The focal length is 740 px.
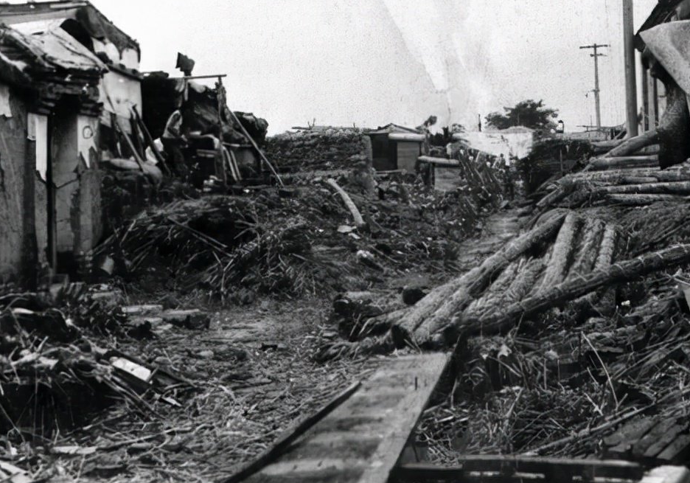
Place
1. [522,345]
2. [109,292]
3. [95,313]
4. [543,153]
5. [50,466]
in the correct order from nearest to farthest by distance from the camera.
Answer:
[50,466] < [522,345] < [95,313] < [109,292] < [543,153]

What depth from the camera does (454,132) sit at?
2895 centimetres

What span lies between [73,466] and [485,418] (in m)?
2.51

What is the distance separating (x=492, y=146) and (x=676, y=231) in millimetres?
26205

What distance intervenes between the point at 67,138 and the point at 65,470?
6.40 metres

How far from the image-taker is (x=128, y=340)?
729 cm

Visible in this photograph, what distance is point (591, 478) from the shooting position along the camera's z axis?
2723 mm

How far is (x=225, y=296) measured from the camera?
10.1 meters

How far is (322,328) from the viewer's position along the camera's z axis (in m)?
8.00

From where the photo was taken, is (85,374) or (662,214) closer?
(85,374)

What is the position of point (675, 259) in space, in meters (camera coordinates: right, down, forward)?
(2.60, 0.14, 5.84)

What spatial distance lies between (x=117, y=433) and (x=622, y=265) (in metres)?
3.99

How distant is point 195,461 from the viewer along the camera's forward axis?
4.59m

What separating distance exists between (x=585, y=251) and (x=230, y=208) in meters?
6.36

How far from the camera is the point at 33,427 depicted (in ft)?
16.3

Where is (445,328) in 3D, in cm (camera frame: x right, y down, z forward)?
(78, 67, 572)

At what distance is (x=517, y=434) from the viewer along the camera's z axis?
409cm

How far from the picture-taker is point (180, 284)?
421 inches

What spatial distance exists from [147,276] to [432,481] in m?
8.36

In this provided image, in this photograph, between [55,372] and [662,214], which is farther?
[662,214]

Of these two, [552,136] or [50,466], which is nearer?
[50,466]

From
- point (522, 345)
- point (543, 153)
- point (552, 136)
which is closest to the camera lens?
point (522, 345)

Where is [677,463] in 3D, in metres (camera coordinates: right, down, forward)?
(1.36, 0.90, 3.01)
